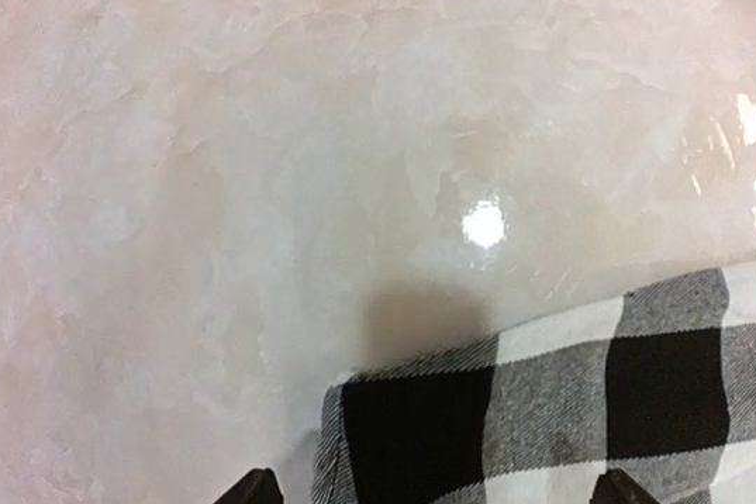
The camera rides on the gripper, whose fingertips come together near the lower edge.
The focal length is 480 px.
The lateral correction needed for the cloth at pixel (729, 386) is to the right.
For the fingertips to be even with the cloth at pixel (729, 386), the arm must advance 4 centimetres.
